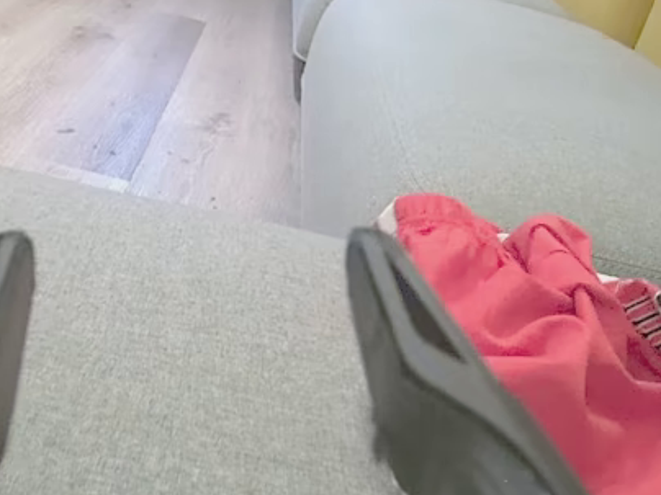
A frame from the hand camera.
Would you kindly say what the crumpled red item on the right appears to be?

It appears to be a piece of clothing made of red fabric.

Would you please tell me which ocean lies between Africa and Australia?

The Indian Ocean lies between Africa and Australia.

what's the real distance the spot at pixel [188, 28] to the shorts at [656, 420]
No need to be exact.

~205cm

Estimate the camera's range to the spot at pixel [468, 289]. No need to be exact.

The spot at pixel [468, 289] sits about 34cm away.

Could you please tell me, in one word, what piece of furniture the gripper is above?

Sofa

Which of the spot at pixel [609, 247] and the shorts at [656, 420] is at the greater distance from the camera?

My answer is the spot at pixel [609, 247].

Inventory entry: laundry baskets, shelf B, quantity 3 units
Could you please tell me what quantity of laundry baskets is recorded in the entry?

3 units

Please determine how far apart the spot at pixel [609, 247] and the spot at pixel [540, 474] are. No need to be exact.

It's about 61cm.

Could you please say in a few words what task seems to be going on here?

Picking up clothing

